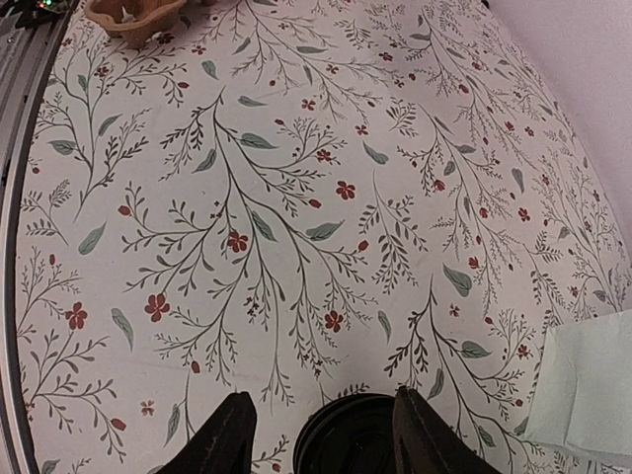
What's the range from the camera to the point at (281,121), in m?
0.282
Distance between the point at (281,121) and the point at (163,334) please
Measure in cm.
19.7
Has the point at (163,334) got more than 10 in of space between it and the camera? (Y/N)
N
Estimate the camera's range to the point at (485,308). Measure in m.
0.261
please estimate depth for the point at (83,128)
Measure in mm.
239
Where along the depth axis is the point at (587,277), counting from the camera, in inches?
12.1
